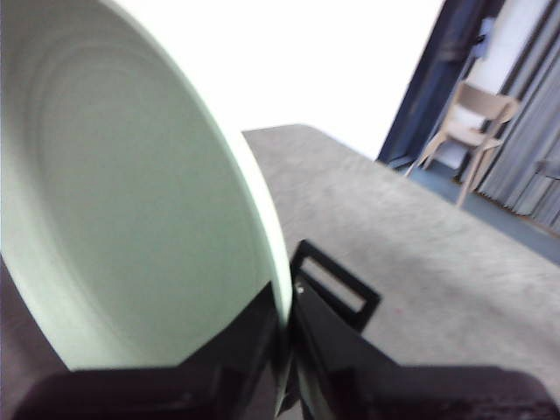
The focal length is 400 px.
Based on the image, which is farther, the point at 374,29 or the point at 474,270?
the point at 374,29

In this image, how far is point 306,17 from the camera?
950 millimetres

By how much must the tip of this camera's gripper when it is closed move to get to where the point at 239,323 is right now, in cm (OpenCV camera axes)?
(-1.2, 0.1, -3.5)

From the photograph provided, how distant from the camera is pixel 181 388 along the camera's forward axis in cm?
5.4

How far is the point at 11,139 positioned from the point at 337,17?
1.01 meters

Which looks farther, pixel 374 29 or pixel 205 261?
pixel 374 29

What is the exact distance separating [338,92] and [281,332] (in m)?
1.21

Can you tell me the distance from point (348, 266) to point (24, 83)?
528 mm

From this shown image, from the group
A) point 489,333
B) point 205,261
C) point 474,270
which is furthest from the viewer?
point 474,270

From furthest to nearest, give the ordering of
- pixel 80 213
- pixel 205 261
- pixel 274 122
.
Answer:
pixel 274 122 → pixel 80 213 → pixel 205 261

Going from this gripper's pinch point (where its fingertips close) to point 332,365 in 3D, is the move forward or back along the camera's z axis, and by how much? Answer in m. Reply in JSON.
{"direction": "back", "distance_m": 0.054}

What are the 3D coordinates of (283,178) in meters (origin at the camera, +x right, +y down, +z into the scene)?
(-0.006, -0.066, 0.826)

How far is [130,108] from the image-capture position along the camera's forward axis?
0.467 ft

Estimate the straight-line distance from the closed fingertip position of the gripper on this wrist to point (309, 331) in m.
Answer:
0.04

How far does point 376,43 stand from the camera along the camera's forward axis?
1.26m

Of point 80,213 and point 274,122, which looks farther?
point 274,122

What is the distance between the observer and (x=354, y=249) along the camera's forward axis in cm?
67.5

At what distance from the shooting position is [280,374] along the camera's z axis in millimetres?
114

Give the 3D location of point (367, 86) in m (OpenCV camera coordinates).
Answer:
(0.280, -0.429, 1.372)

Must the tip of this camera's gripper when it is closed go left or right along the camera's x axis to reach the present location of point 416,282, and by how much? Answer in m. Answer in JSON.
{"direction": "right", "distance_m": 0.210}

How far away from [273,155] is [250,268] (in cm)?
79.4

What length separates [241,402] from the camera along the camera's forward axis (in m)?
0.07

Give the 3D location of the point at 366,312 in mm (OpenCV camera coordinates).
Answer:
(93, 120, 467)

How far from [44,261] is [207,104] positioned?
0.17 m

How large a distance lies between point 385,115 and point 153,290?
1.56 m

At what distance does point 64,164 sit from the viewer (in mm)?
180

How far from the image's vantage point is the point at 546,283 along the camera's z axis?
0.78 metres
